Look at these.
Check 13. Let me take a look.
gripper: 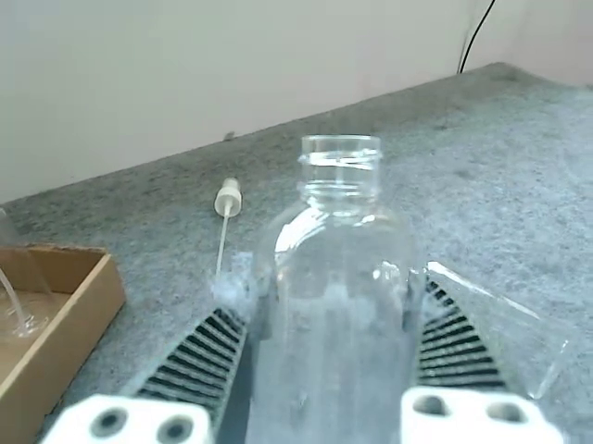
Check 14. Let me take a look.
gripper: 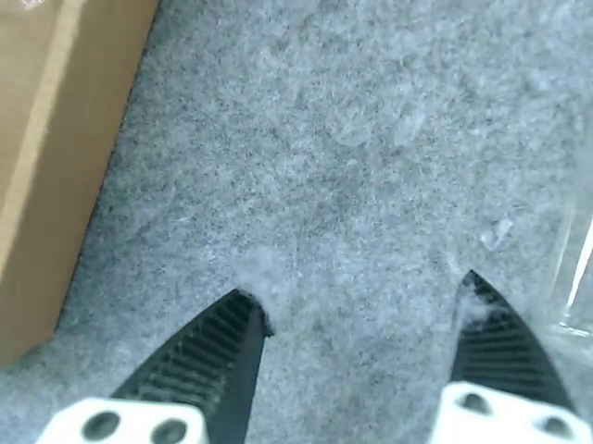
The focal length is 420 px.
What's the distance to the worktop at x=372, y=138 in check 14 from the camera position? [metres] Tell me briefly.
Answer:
It's roughly 0.141 meters from the lens.
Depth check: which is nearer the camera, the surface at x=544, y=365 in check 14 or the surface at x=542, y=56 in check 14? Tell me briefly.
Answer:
Closer: the surface at x=544, y=365 in check 14
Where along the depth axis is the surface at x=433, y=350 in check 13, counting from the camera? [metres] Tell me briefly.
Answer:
It's about 0.095 meters away.
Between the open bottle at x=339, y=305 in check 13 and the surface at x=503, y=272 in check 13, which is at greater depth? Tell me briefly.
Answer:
I'd go with the surface at x=503, y=272 in check 13.
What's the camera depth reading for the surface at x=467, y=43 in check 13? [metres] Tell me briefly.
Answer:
The surface at x=467, y=43 in check 13 sits about 0.637 meters away.
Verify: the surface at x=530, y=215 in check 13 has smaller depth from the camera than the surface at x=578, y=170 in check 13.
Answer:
yes
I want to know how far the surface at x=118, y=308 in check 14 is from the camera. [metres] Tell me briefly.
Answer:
0.152 meters, roughly.
